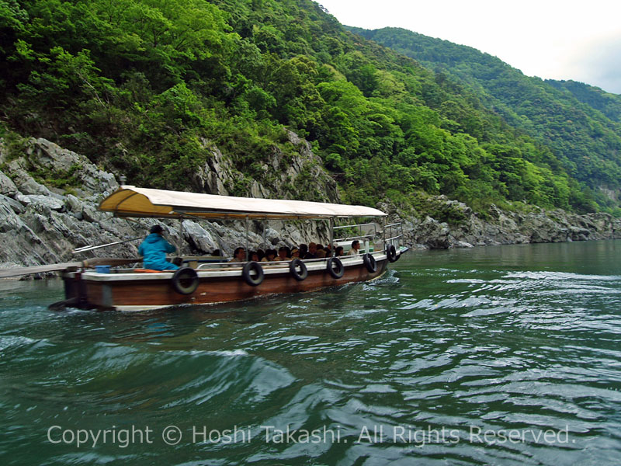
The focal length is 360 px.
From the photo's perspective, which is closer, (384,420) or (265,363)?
(384,420)

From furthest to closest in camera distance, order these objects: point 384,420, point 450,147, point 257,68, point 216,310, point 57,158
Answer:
point 450,147 > point 257,68 > point 57,158 > point 216,310 > point 384,420

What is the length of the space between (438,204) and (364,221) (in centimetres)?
981

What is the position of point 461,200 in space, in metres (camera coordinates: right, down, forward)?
(17.44, -3.72, 41.44)

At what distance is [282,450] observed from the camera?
2662 millimetres

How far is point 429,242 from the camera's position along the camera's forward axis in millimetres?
32469

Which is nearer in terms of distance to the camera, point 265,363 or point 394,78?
point 265,363

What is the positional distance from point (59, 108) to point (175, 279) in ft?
64.2

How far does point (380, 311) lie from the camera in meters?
7.50

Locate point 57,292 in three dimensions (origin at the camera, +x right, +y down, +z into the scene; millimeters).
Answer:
(-7496, 1756, 10609)

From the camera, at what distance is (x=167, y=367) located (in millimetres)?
4324

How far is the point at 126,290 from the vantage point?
7305 millimetres

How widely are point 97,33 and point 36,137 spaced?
798 centimetres

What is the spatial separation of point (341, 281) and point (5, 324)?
26.1 feet

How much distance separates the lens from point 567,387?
12.3ft

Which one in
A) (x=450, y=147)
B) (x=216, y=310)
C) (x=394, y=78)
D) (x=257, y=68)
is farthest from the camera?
(x=394, y=78)

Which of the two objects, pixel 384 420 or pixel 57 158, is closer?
pixel 384 420

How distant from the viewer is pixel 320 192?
28.7 meters

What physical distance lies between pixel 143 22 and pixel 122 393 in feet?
93.1

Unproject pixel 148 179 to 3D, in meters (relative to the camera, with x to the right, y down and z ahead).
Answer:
(-9.64, -3.21, 21.36)

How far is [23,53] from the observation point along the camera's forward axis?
19000 millimetres

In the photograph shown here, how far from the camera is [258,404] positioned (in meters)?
3.44

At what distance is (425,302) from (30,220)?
14.4 metres
